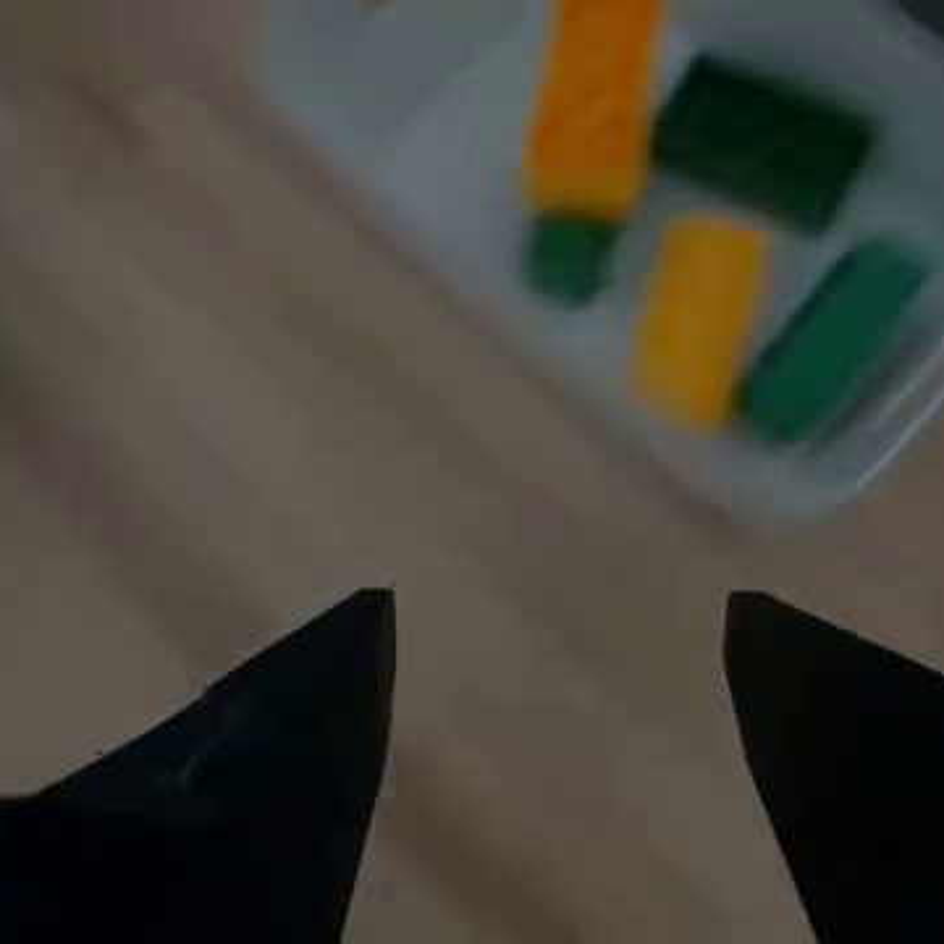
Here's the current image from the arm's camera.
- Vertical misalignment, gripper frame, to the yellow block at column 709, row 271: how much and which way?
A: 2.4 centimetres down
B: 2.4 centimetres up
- B
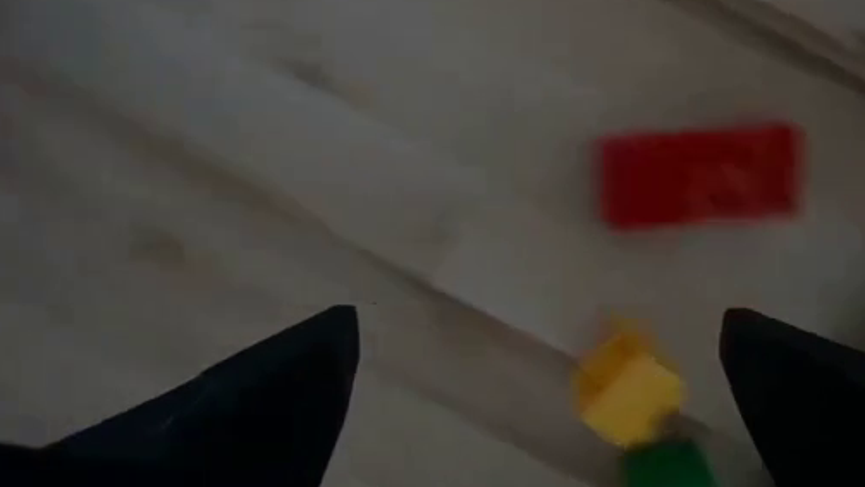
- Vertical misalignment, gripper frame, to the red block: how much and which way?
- 0.8 centimetres up.
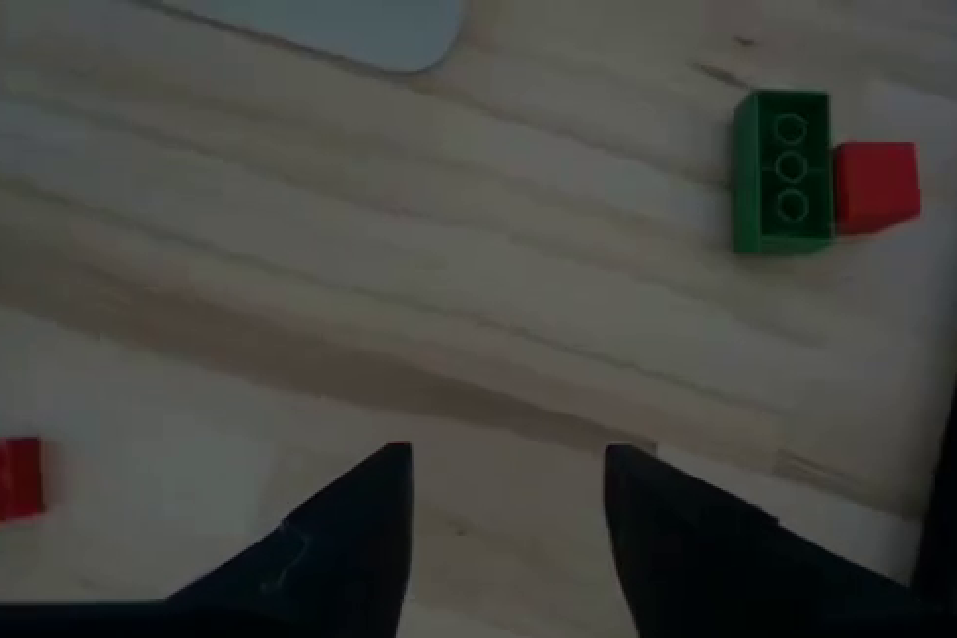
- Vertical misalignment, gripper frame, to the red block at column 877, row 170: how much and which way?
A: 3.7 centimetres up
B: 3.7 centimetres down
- A
